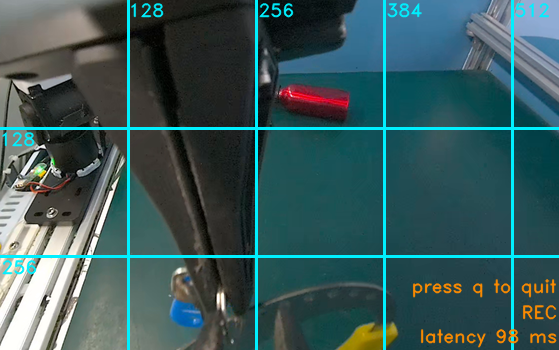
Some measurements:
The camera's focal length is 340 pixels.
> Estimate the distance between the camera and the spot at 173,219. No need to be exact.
92 millimeters
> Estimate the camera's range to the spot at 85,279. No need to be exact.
366 millimeters
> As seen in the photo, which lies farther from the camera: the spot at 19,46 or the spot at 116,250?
The spot at 116,250
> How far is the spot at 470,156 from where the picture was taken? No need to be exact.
568 millimeters
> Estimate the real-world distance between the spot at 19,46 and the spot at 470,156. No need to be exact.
612 millimeters
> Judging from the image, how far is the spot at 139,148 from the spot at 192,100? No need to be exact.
18 millimeters
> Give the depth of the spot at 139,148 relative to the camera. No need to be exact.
81 millimeters
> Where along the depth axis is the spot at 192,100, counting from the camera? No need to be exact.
77 millimeters
